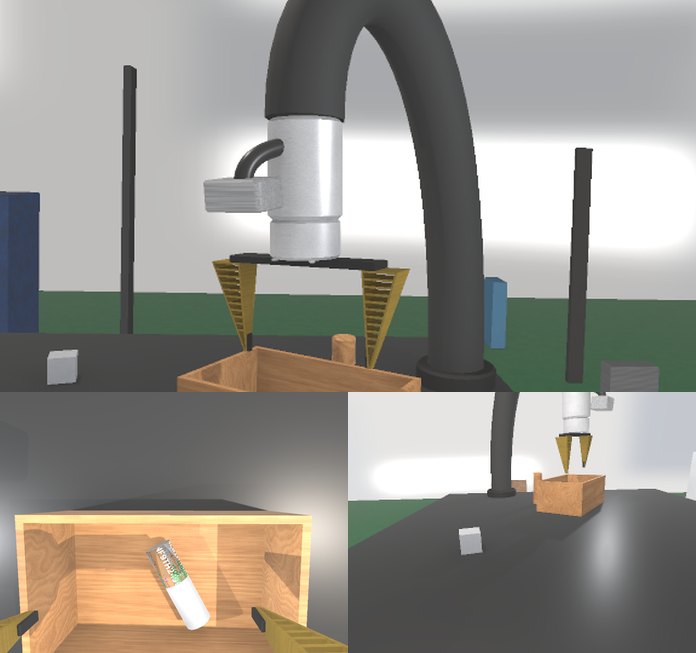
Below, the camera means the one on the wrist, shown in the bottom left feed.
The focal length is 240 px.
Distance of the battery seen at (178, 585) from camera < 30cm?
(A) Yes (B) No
(A)
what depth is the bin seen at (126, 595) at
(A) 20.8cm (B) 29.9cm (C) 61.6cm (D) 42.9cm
(A)
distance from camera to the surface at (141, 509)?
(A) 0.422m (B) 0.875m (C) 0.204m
(C)
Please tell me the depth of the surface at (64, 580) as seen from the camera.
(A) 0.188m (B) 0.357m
(A)
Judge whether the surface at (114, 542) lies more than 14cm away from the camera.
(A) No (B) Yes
(B)
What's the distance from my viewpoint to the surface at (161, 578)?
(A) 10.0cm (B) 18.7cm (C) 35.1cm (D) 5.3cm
(B)
